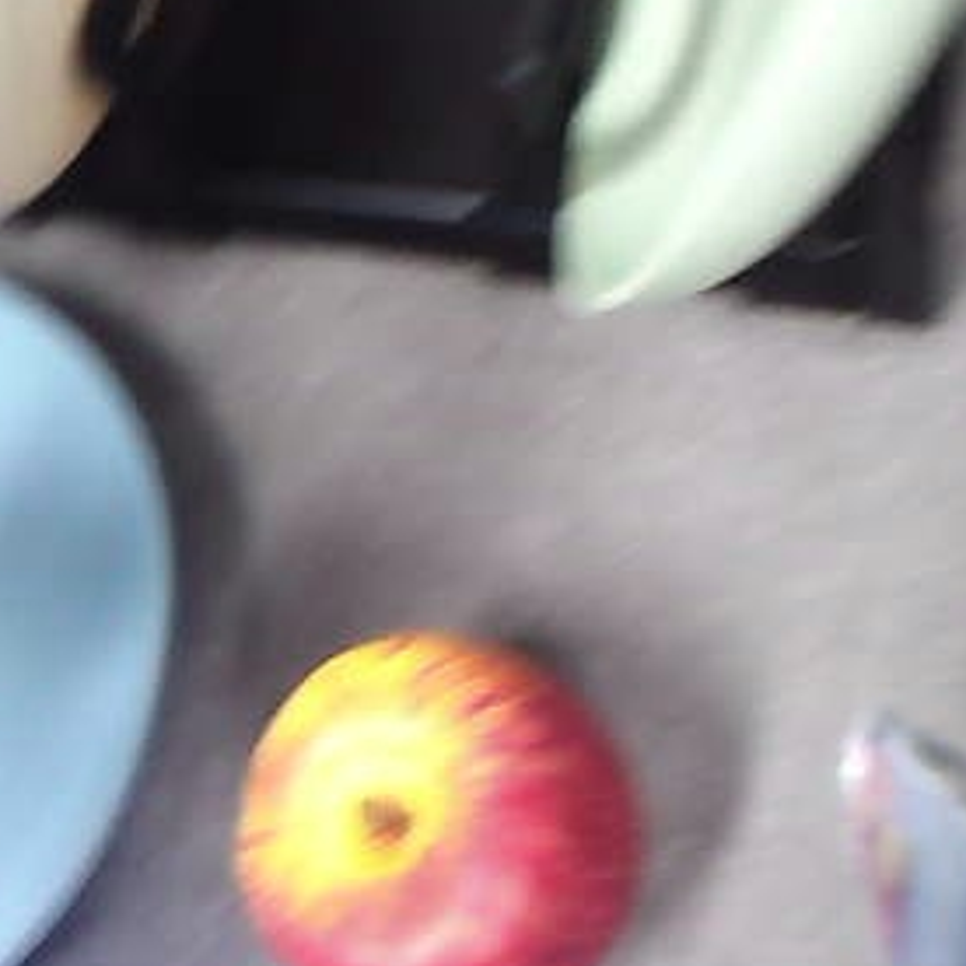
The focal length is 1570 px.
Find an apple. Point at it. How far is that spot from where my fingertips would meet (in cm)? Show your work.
Where the fingertips would meet: pixel (414, 758), depth ≈ 13.4 cm
Apple: pixel (439, 841), depth ≈ 26.5 cm
Ahead = object depth - fingertip depth = 26.5 - 13.4 = 13.1 cm
Right of the fingertips ≈ 0.4 cm
Down from the fingertips ≈ 3.9 cm
Straight-line distance = √(ahead² + right² + down²) = √(13.1² + 0.4² + 3.9²) = 13.7 cm
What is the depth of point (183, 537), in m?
0.372
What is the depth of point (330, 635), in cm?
35.1
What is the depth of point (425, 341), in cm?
36.9
